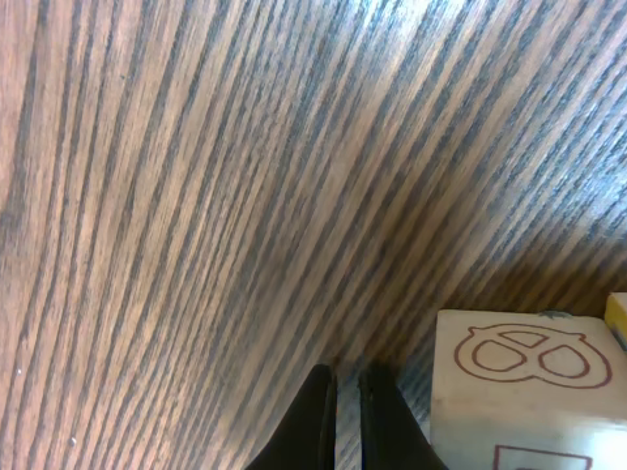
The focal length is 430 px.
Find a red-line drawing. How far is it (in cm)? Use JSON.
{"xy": [504, 334], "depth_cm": 7.4}
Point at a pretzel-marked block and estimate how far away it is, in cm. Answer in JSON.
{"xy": [542, 405], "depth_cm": 5.9}
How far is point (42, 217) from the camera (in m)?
0.104
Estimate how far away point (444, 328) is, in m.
0.078
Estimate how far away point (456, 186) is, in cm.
7.7
